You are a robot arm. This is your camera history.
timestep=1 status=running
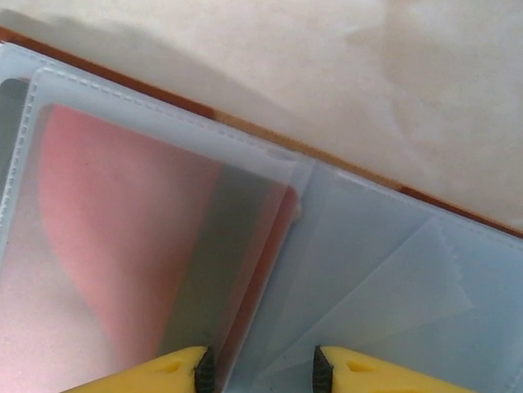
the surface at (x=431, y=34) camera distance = 8.5 cm
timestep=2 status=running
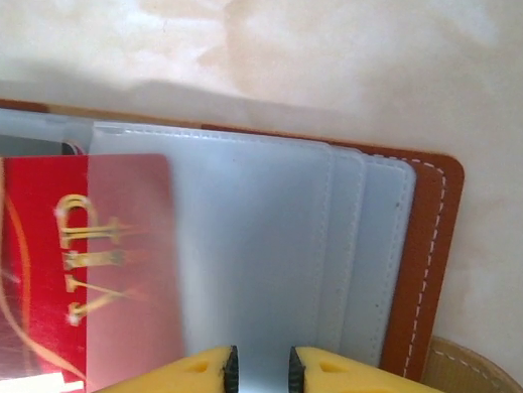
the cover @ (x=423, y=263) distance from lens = 8.5 cm
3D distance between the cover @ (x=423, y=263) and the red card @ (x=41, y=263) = 8.3 cm
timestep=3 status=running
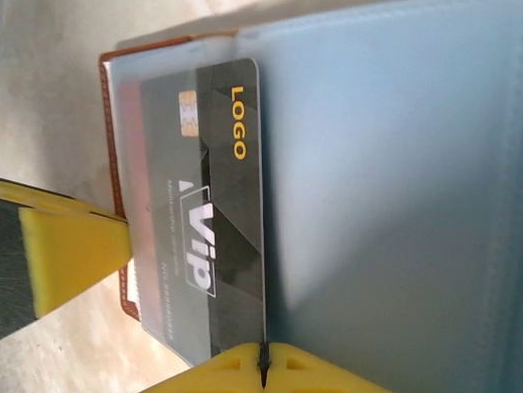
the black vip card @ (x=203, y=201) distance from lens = 10.2 cm
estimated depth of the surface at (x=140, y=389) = 17.3 cm
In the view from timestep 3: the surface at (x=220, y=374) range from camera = 7.3 cm
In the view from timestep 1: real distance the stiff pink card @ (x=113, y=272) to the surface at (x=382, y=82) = 7.2 cm
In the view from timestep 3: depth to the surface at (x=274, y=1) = 9.8 cm
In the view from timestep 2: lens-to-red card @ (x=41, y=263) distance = 8.6 cm
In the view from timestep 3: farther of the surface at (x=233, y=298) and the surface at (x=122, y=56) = the surface at (x=122, y=56)
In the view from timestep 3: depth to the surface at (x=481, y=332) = 6.6 cm
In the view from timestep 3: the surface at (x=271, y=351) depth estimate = 8.3 cm
